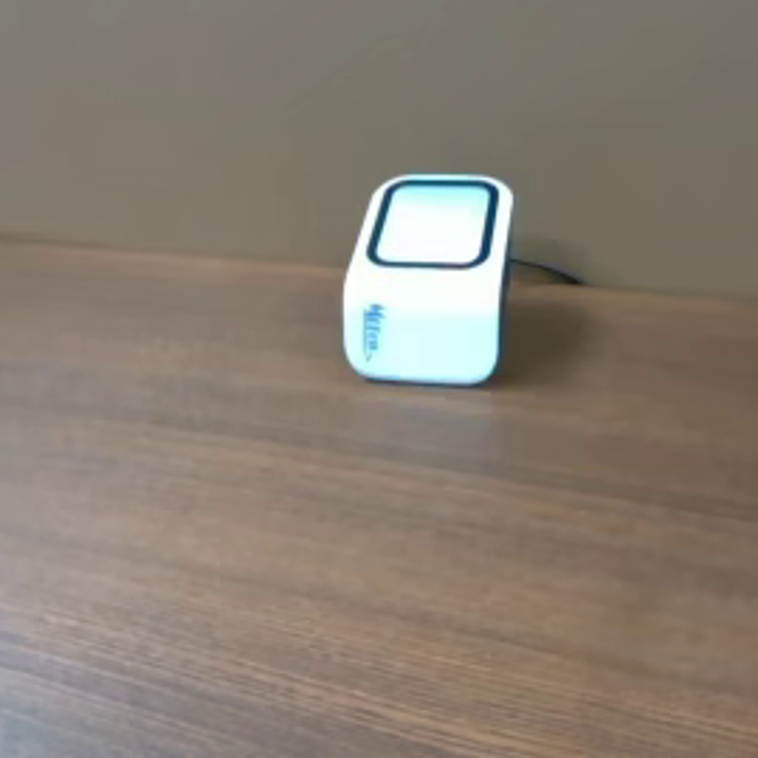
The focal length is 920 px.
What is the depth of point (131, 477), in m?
0.460
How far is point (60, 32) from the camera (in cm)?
69.8
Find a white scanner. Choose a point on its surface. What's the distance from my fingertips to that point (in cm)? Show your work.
Where the fingertips would meet: at (388, 629), depth ≈ 9.5 cm
White scanner: at (429, 263), depth ≈ 52.4 cm
Ahead = object depth - fingertip depth = 52.4 - 9.5 = 42.9 cm
Right of the fingertips ≈ 2.3 cm
Down from the fingertips ≈ -5.2 cm
Total distance = √(ahead² + right² + down²) = √(42.9² + 2.3² + (-5.2)²) = 43.3 cm
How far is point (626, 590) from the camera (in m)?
0.367
